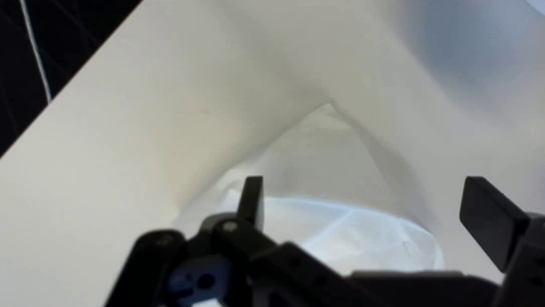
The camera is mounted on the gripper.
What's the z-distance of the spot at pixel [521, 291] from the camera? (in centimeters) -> 7.7 cm
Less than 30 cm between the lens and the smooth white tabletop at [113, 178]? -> yes
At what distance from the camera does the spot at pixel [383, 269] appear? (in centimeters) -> 22.8 cm
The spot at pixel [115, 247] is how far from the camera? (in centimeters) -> 22.0 cm
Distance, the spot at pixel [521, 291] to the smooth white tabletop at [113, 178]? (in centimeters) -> 19.8 cm
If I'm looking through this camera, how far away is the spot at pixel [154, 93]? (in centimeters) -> 20.8 cm
